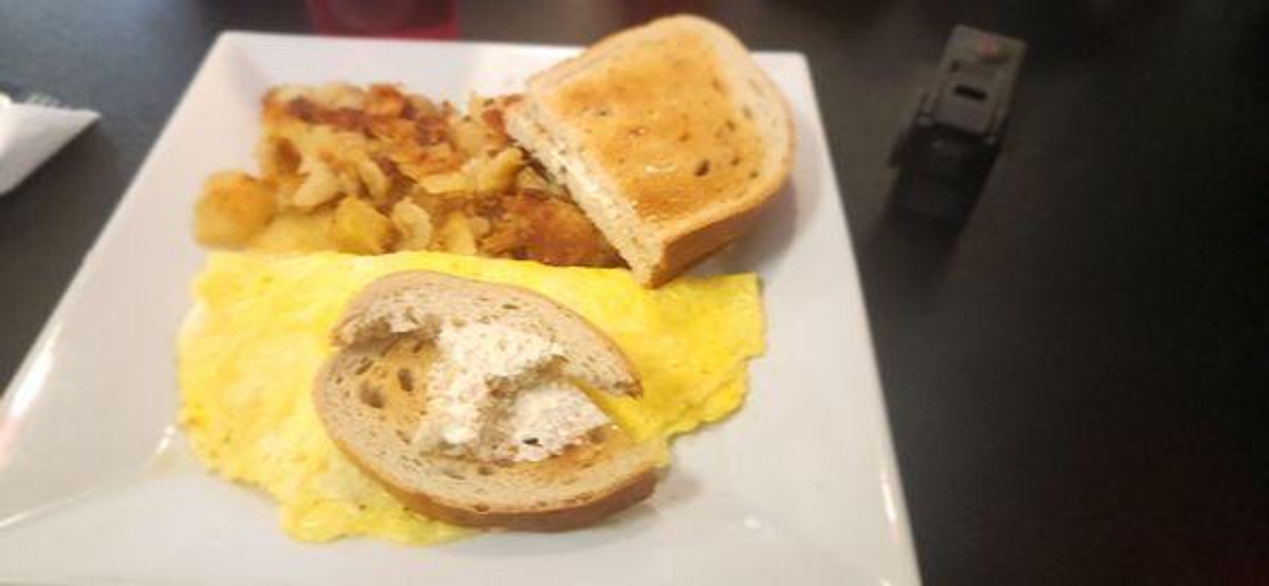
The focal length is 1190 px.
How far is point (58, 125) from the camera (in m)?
0.474
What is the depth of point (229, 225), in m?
0.428
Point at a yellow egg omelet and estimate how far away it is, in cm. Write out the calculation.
Position in the image: (292, 341)
Edge pixels: (182, 396), (762, 337)
Size in the image = sqrt((762 - 182)^2 + (396 - 337)^2) = 583 px
Physical size: about 19.3 cm
Distance from the camera = focal length * physical size / size in the image = 1190 * 19.3 / 583 = 39.4 cm
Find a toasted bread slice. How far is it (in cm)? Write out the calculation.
Position in the image: (398, 403)
Edge pixels: (335, 339), (644, 496)
Size in the image = sqrt((644 - 335)^2 + (496 - 339)^2) = 347 px
Physical size: about 10.7 cm
Distance from the camera = focal length * physical size / size in the image = 1190 * 10.7 / 347 = 36.7 cm
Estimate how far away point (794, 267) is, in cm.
42.4
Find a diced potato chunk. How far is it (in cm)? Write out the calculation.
Position in the image: (231, 210)
Edge pixels: (195, 235), (265, 187)
Size in the image = sqrt((265 - 195)^2 + (235 - 187)^2) = 85 px
Physical size: about 3.1 cm
Distance from the camera = focal length * physical size / size in the image = 1190 * 3.1 / 85 = 43.4 cm
